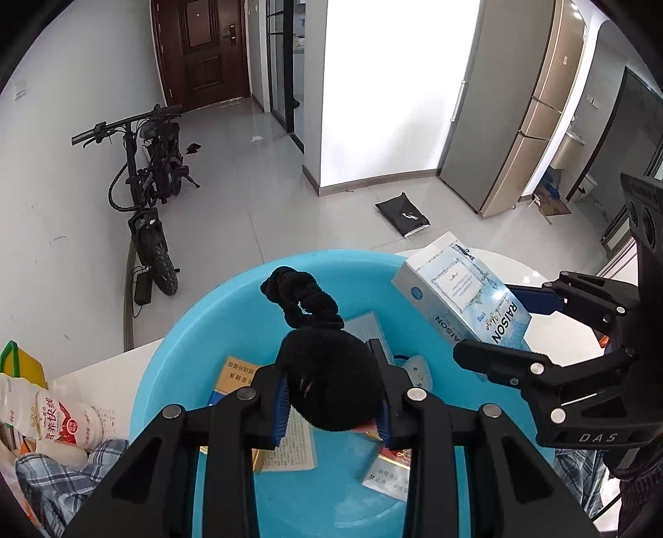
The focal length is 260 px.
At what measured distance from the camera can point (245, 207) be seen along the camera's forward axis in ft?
4.881

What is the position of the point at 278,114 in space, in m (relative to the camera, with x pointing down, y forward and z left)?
(-1.734, 2.211, 0.550)

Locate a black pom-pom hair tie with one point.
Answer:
(327, 381)

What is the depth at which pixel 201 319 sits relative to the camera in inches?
6.69

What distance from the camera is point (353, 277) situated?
21.2 centimetres

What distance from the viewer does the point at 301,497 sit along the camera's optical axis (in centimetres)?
17.8

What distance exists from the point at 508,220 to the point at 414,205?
0.848 metres

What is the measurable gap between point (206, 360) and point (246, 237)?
4.182 feet

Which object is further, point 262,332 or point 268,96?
point 268,96

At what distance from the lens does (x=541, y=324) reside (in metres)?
0.305

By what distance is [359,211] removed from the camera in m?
1.491

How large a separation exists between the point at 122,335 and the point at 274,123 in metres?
2.351

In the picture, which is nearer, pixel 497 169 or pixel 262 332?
pixel 262 332

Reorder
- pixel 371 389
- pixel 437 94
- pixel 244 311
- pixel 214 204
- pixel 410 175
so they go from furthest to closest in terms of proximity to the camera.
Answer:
pixel 410 175
pixel 214 204
pixel 437 94
pixel 244 311
pixel 371 389

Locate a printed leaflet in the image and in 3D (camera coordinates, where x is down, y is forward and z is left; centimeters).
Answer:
[290, 443], at (12.6, 16.6, 3.1)

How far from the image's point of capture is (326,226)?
1413 millimetres

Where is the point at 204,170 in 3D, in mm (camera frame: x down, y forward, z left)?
(-894, 1743, 1033)

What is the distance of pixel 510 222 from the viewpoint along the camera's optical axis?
156.5cm

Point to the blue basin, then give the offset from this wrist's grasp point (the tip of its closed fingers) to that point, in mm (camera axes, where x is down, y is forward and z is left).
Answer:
(174, 356), offset (20, 21, 112)

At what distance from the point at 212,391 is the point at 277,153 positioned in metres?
2.063
